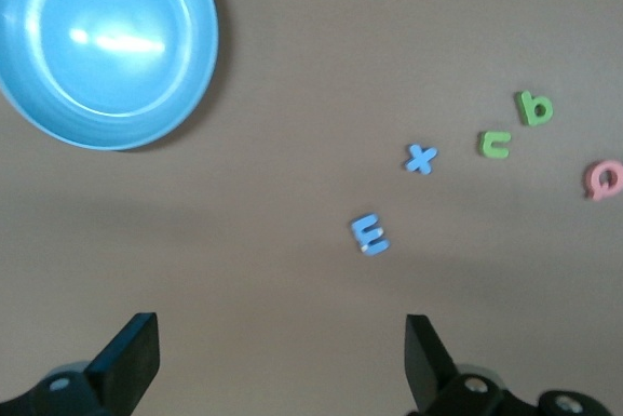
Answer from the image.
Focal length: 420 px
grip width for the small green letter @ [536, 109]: 28 mm
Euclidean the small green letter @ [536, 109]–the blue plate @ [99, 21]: 399 mm
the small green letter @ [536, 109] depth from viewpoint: 381 mm
